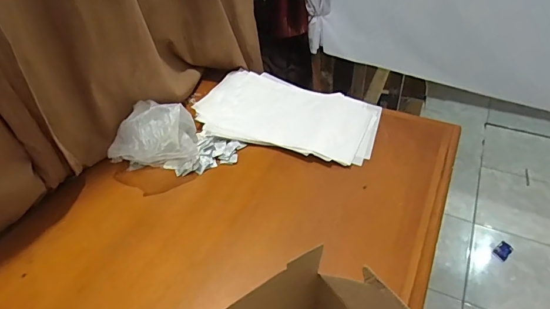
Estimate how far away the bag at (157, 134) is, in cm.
87.0
